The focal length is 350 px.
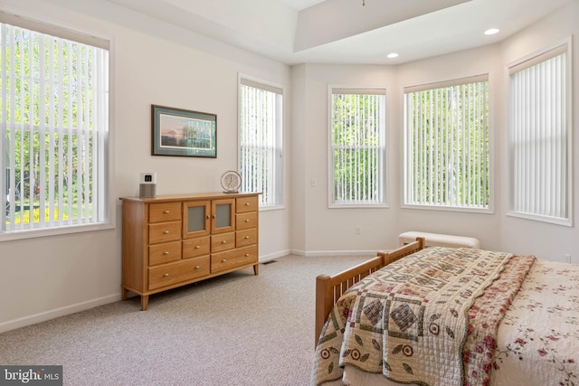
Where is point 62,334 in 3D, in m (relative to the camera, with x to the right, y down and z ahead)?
(-1.71, 1.06, 2.62)

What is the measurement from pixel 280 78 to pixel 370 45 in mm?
1372

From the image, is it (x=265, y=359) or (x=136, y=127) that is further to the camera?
(x=136, y=127)

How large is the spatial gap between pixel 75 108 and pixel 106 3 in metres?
1.05

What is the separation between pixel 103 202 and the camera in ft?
10.7

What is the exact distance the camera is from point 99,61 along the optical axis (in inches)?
126

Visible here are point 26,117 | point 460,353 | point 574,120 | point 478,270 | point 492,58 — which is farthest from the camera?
point 492,58

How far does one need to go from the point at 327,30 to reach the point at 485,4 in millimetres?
1745

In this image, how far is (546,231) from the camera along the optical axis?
12.2 feet

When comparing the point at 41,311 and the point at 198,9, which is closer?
the point at 41,311

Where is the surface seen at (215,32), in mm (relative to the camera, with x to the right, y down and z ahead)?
(-846, -1847, 3977)

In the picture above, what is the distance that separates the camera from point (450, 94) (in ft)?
15.8

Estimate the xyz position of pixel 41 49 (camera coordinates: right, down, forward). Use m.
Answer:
(-2.03, -1.18, 2.84)

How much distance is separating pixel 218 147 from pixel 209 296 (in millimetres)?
1789

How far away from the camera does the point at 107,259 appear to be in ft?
10.7

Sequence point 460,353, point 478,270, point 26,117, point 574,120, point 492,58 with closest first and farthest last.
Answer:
point 460,353 < point 478,270 < point 26,117 < point 574,120 < point 492,58

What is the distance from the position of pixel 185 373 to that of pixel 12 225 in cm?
187

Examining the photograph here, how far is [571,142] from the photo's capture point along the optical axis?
3.40 m

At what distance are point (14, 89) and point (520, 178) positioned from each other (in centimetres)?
516

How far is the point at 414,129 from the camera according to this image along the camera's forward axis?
515 cm

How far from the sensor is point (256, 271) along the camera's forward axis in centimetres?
421

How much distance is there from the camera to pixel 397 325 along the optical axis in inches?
58.9

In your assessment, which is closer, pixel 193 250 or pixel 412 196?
pixel 193 250
